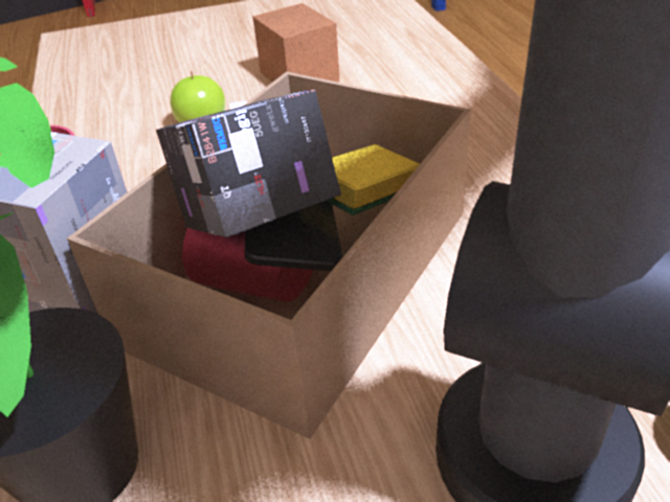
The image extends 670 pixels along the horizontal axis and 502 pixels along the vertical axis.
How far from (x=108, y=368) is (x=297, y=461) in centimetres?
15.1

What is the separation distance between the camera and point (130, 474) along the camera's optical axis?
46.5 cm

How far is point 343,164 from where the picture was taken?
60.0cm

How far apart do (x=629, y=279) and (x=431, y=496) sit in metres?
0.220

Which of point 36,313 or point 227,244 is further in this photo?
point 227,244

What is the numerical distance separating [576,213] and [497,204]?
6.2 cm

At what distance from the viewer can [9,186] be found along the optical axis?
0.490m

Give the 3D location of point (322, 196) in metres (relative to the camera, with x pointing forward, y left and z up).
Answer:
(0.521, 0.009, 0.043)

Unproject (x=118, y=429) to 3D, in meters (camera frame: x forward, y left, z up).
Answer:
(0.424, 0.138, -0.114)

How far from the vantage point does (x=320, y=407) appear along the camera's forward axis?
0.487 meters

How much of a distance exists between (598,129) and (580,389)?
143 mm

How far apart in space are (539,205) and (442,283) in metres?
0.311

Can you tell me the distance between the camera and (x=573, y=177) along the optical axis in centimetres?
27.6

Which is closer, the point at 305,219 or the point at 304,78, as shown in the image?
the point at 305,219

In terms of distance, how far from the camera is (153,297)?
18.80 inches

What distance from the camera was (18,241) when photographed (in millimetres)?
501

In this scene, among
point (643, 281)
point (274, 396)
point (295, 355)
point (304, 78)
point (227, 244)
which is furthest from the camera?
point (304, 78)

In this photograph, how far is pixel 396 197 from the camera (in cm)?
50.5

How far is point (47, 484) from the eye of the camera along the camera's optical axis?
403 millimetres

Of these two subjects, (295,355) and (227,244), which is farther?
(227,244)

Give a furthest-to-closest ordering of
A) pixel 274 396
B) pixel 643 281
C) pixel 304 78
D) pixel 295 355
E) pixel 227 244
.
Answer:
1. pixel 304 78
2. pixel 227 244
3. pixel 274 396
4. pixel 295 355
5. pixel 643 281

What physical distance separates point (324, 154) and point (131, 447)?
256 millimetres

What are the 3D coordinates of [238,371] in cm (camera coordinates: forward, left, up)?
(48.0, 7.0, -8.8)
